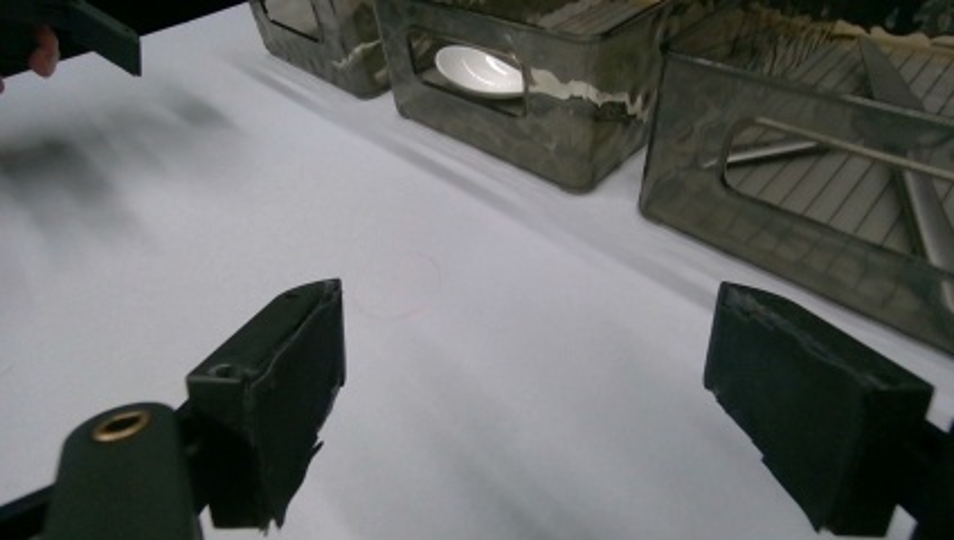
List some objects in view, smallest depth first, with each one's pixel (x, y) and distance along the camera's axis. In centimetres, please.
1. transparent gray plastic bin: [590, 68], 19.7 cm
2. transparent gray plastic bin: [770, 147], 24.7 cm
3. white bowl: [471, 70], 30.9 cm
4. transparent gray plastic bin: [334, 41], 31.9 cm

